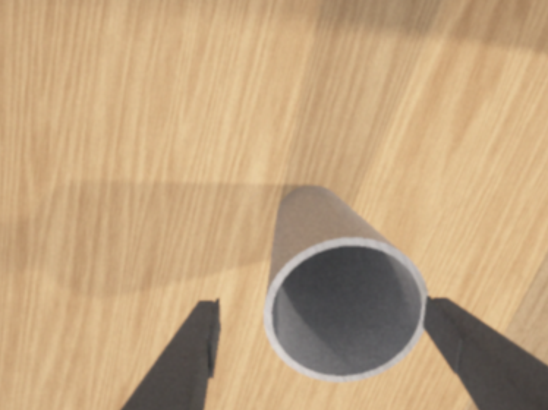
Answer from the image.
further back: the surface at (204,94) or the surface at (175,289):
The surface at (175,289).
nearer item, the cup located at (339,290) vs the surface at (251,358):
The cup located at (339,290).
the surface at (34,150) z-depth:
0.24 m.
the surface at (308,57) distance to camera:
0.23 m.
the surface at (277,79) distance from lens:
0.23 m.
